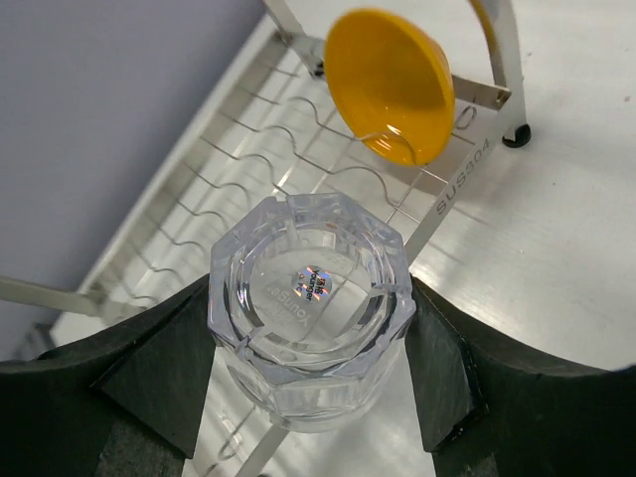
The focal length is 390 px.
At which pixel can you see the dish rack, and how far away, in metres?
(247, 168), 0.491 metres

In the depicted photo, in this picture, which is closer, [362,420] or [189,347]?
[189,347]

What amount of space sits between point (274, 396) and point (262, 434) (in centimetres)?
27.8

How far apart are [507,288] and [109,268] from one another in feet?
1.365

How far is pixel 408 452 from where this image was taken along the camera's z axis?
11.61 inches

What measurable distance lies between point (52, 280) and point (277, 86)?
438 mm

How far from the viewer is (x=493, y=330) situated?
3.62 inches

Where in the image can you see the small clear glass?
(310, 297)

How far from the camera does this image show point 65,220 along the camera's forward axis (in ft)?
1.824

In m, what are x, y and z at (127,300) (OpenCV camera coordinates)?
(-0.260, 0.084, 0.509)

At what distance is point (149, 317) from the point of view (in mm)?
100

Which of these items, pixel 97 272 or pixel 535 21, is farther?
pixel 97 272

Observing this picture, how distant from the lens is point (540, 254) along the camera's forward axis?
300 mm

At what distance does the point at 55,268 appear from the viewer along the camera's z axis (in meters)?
0.573

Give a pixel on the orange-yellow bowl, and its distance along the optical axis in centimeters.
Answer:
(390, 84), 33.2 centimeters

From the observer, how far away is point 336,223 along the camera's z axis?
13.4 centimetres

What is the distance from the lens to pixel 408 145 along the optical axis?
0.331 meters

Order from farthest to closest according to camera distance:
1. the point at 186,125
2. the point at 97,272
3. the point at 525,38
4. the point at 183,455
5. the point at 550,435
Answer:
the point at 186,125, the point at 97,272, the point at 525,38, the point at 183,455, the point at 550,435

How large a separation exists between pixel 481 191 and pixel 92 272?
1.840ft

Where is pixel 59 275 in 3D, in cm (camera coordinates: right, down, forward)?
(-40.0, 5.9, 58.0)
